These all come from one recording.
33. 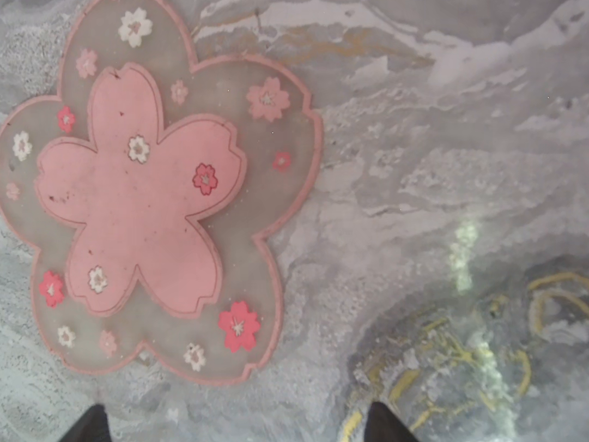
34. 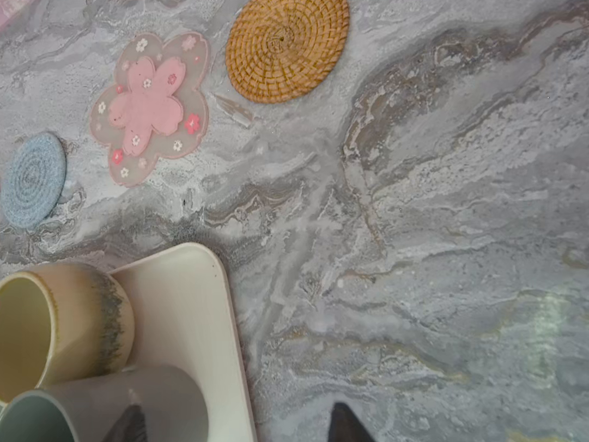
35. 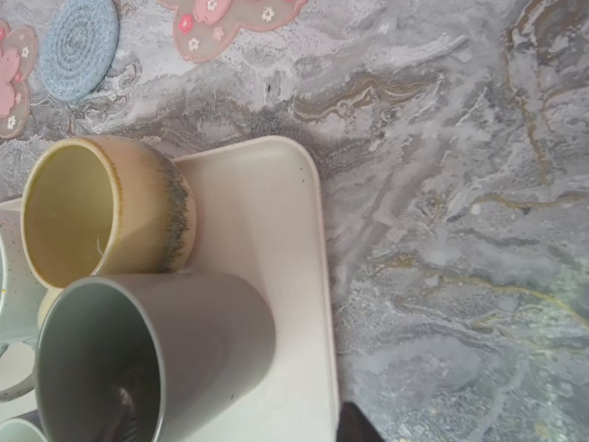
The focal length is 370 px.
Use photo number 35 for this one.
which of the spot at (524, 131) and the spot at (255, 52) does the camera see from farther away spot at (255, 52)
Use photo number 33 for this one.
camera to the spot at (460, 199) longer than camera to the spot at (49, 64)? No
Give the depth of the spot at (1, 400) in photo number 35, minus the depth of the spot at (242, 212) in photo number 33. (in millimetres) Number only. 81
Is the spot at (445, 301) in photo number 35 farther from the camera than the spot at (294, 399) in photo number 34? No
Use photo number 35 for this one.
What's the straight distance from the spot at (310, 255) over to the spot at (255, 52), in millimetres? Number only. 145
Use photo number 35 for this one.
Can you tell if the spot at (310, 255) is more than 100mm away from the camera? Yes
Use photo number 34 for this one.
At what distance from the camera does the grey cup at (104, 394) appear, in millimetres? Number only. 199
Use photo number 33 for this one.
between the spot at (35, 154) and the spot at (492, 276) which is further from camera spot at (35, 154)
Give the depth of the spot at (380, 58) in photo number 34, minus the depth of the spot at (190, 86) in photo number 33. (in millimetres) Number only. 140
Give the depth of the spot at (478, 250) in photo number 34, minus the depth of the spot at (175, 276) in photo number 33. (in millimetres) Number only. 92
